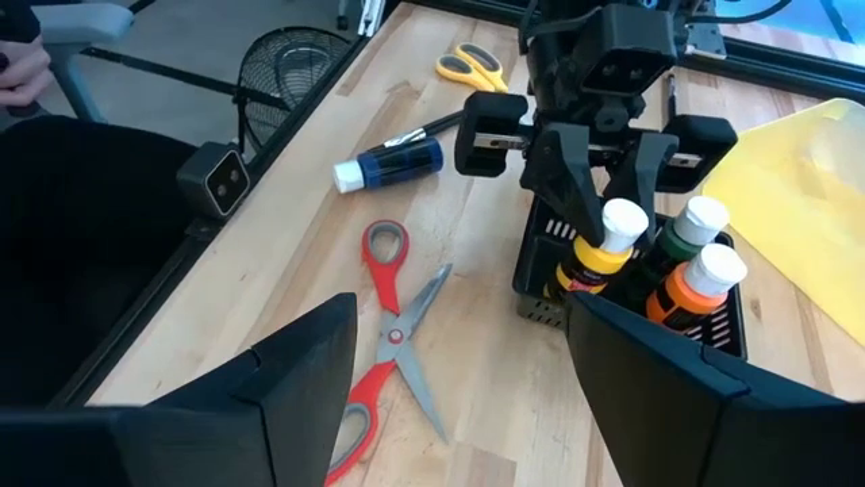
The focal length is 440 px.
### Counting pixel columns from the left edge, does the orange bottle at 689,295 come after the middle column?
A: no
B: yes
B

### From the camera's perspective, should a hand pushing the yellow paint bottle at 592,264 sideways toward the gripper start on its left or right side?
A: left
B: right
B

### Would light from a torch held at the red-handled scissors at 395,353 have to travel right or left across the picture to reach the white cap at 717,269?
A: left
B: right
B

### If this photo were turned upside down, would the yellow paint bottle at 592,264 show up to the right or left of the red-handled scissors?
A: left
B: right
A

### To nudge the white cap at 717,269 with the gripper, which way should the gripper head, left or right, from the camera's view?
A: right
B: left
A

### If you index the photo as a matrix with rows counted from the top, does the white cap at 717,269 sit in an earlier row than the red-handled scissors?
A: yes
B: no
A

